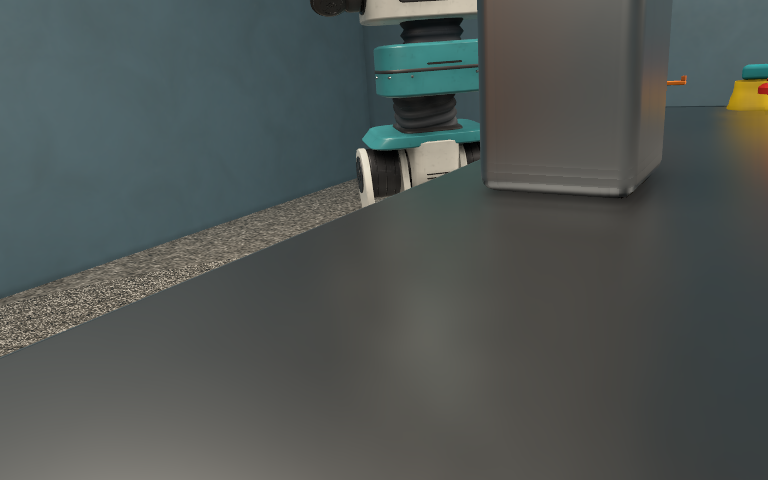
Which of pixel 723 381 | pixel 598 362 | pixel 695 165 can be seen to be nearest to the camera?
pixel 723 381

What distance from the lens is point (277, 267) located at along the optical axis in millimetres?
508

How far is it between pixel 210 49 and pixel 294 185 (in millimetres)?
1214

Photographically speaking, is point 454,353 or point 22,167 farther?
point 22,167

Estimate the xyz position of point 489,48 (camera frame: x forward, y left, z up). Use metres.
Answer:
(0.661, -0.118, 0.213)

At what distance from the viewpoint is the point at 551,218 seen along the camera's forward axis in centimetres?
59.3

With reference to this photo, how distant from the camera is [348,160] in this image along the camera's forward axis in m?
5.186

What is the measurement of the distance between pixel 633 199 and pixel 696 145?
14.71 inches

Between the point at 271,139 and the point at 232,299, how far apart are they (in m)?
4.082

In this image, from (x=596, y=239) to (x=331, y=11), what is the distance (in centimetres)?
101.8

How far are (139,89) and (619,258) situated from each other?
3509mm

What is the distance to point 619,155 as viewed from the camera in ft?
2.028

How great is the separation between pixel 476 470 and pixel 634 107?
0.478 metres

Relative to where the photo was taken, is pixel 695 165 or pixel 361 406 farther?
pixel 695 165

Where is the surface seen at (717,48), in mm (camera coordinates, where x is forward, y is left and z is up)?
(3756, -2111, 1212)

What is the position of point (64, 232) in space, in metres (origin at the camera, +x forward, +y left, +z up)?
(3.183, 1.714, 0.040)

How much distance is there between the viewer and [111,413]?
30.6cm

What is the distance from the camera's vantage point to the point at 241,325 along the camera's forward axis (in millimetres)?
399

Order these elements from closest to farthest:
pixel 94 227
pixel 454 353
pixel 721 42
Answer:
pixel 454 353 < pixel 94 227 < pixel 721 42

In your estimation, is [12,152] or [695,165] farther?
[12,152]

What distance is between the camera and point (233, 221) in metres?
4.121

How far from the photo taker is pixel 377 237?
572 millimetres

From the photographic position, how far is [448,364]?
33.0 cm
